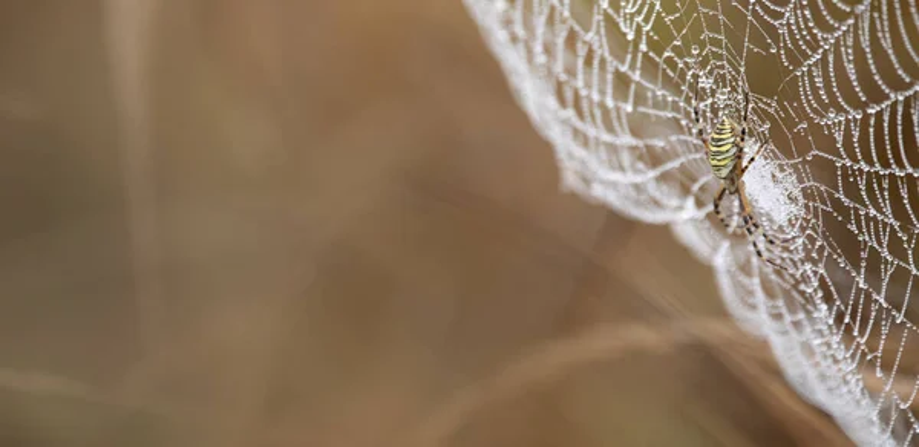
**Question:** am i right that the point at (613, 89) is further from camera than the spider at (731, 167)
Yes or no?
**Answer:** Yes

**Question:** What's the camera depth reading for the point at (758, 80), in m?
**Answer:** 0.22 m

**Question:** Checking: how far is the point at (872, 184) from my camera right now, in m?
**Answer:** 0.22 m

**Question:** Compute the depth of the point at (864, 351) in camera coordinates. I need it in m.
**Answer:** 0.24 m

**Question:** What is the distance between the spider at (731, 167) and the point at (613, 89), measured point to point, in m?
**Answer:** 0.07 m

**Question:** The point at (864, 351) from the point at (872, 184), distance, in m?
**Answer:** 0.04 m

